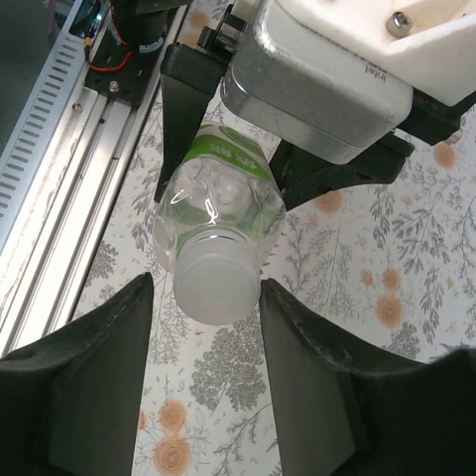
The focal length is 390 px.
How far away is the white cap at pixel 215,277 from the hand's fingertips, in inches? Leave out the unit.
0.5
